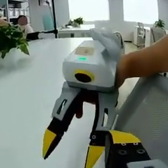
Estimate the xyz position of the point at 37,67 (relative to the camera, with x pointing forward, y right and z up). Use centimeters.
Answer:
(81.6, -28.5, 10.0)

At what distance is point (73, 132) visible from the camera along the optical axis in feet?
1.206

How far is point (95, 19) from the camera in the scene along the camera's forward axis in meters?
5.393

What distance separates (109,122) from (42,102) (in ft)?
1.133

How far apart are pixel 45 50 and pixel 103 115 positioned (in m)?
1.165

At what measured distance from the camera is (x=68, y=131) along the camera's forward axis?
36.9cm

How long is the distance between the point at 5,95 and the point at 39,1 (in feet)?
5.752

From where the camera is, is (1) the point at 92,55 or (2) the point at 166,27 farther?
(2) the point at 166,27

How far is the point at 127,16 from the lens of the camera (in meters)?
5.252

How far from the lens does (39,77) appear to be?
2.263 feet

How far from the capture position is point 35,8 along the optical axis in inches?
199.71

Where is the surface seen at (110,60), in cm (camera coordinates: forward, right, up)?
(17.7, 3.6, 3.0)

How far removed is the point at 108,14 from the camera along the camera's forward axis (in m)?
5.283

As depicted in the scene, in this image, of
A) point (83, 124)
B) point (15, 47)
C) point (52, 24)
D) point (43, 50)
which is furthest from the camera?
point (52, 24)

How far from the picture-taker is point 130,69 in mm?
297

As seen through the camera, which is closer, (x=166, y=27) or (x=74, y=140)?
(x=74, y=140)

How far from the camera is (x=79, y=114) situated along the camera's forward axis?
25.2cm

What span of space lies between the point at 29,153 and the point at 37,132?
7.5cm

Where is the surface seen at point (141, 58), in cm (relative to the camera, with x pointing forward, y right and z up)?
(29.3, 13.3, 5.2)

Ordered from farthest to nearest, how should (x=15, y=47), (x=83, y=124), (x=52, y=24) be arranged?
(x=52, y=24) → (x=15, y=47) → (x=83, y=124)

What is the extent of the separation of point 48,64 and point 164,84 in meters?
0.743

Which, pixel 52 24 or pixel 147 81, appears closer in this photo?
pixel 147 81

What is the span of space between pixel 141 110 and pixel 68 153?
0.201 m
